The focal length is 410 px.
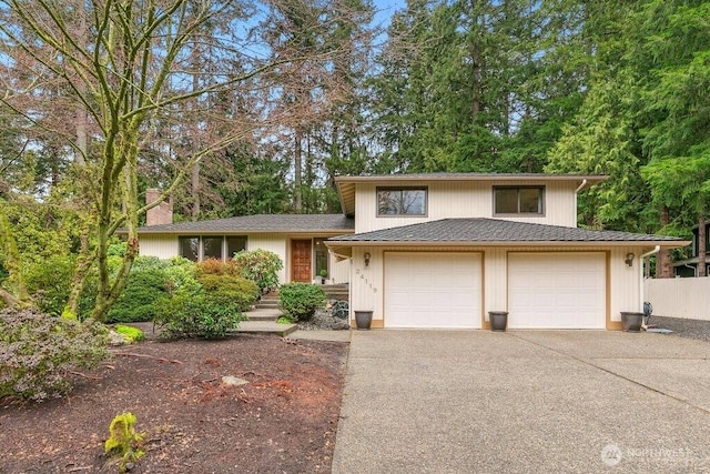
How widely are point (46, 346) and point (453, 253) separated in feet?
27.1

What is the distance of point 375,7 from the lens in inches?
190

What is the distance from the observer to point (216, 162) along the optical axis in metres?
7.94

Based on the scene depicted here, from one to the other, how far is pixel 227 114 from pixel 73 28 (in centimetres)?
213

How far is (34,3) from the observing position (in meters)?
5.07

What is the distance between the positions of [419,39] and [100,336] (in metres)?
5.12

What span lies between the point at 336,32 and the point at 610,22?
19779mm

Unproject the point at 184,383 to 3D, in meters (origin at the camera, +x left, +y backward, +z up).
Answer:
(1.77, -4.26, -1.52)

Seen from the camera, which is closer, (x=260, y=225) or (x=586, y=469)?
(x=586, y=469)

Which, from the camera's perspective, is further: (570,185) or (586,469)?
(570,185)

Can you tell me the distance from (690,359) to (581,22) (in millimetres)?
19735

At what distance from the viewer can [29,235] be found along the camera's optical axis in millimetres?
12367

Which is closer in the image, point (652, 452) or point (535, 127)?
point (652, 452)

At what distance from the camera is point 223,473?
2.71 meters

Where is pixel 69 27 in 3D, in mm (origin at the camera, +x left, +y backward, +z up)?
(3693, -5309, 2711)

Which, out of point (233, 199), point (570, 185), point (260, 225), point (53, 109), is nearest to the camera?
point (53, 109)

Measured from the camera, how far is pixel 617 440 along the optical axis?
11.0ft

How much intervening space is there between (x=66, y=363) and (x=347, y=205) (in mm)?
12592

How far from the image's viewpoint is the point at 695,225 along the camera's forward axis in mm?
17641

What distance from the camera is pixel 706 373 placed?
5.55 m

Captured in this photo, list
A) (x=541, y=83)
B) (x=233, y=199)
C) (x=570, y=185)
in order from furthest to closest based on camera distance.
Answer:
(x=233, y=199), (x=541, y=83), (x=570, y=185)

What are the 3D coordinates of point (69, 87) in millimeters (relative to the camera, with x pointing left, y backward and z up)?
(4169, -5992, 2186)

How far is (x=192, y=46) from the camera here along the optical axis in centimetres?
544
